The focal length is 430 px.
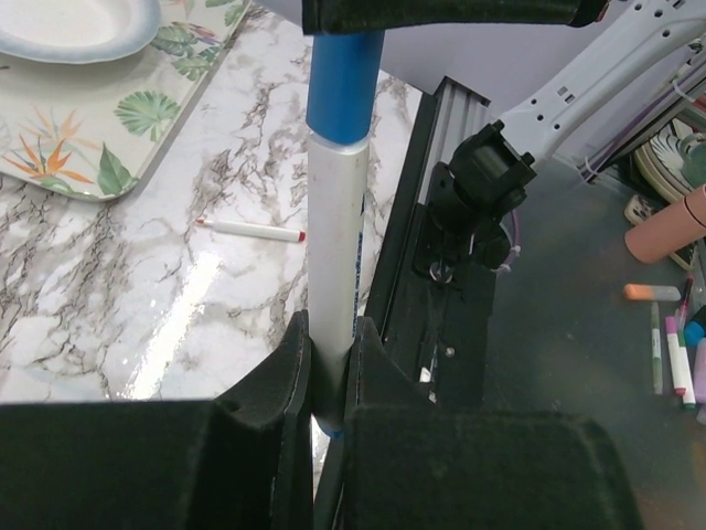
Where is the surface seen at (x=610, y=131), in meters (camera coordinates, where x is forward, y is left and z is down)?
(0.720, -0.429, -0.233)

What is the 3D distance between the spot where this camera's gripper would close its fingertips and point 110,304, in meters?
0.302

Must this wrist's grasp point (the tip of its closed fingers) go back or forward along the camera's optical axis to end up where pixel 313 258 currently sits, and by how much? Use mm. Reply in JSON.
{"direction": "back", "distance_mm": 49}

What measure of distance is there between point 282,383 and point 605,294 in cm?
66.2

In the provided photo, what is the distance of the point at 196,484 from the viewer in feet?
0.106

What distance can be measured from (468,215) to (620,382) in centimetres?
30.0

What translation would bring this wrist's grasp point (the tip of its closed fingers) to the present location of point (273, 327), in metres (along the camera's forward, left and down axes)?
(0.267, 0.073, 0.036)

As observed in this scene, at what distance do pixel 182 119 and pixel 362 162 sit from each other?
476mm

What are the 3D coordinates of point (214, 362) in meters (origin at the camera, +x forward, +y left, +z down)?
(0.380, 0.125, 0.081)

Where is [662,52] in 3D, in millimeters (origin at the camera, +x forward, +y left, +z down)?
(375, -269, -191)

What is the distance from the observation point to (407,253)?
525 mm

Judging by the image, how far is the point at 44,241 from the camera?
0.374 metres

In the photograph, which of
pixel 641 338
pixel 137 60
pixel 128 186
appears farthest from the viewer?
pixel 641 338

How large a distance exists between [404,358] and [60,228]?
0.350 metres

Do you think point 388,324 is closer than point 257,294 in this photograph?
No

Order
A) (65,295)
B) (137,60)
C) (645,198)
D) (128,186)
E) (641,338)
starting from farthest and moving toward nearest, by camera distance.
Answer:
(645,198)
(641,338)
(137,60)
(128,186)
(65,295)

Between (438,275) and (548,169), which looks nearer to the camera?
(438,275)

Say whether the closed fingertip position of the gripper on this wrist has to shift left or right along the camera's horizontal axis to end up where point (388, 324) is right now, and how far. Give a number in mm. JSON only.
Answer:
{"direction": "right", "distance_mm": 42}

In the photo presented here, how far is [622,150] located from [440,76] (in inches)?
12.96

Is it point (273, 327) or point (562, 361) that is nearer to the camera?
point (273, 327)

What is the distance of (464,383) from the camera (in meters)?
0.464

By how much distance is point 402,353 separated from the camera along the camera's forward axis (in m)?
0.457

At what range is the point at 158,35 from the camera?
532 mm

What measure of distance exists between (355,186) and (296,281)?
366 mm

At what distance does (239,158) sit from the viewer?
49.8 centimetres

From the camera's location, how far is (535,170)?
448mm

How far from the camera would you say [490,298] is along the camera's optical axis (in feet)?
1.759
